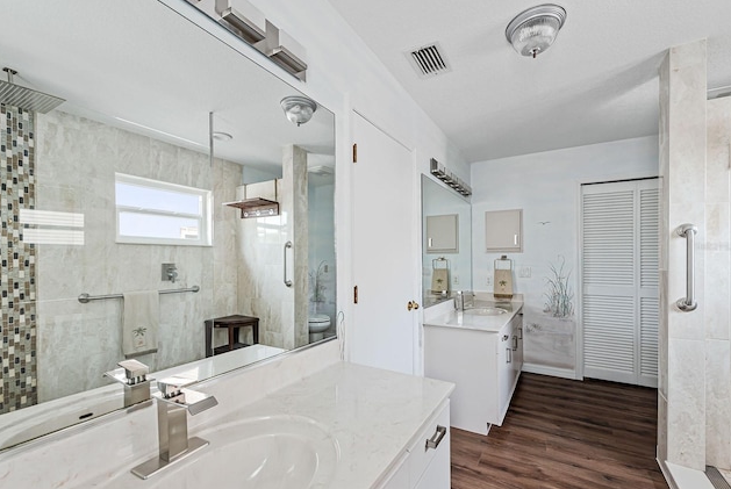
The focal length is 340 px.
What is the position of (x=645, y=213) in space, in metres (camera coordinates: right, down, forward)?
(2.78, -0.31, 3.39)

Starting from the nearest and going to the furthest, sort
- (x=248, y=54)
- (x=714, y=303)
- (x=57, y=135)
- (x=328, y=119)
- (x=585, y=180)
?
(x=57, y=135), (x=248, y=54), (x=328, y=119), (x=714, y=303), (x=585, y=180)

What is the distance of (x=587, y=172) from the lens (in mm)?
3592

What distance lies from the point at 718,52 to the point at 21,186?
10.2ft

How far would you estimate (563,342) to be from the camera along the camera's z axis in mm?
3657

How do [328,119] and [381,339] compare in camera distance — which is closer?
[328,119]

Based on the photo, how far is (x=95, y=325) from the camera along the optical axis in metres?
0.80

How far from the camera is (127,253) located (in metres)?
0.87

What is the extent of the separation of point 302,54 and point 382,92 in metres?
0.83

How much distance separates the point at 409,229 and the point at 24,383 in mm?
2057

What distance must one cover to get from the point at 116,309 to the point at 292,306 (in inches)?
25.4

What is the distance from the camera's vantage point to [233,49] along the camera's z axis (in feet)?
3.70

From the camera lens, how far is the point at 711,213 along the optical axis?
76.0 inches

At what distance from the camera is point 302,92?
55.9 inches

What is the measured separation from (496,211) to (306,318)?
3.20 meters

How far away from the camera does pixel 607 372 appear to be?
3525mm

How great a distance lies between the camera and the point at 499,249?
3973 mm

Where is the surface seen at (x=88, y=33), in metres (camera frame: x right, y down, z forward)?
(-0.64, -0.49, 0.79)

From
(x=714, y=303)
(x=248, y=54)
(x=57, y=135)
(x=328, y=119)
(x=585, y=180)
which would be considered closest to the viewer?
(x=57, y=135)

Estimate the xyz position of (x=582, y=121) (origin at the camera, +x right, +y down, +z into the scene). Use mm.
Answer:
(1855, -1050, 2918)

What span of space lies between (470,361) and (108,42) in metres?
2.63

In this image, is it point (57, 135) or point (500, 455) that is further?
point (500, 455)

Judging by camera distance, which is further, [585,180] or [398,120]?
[585,180]
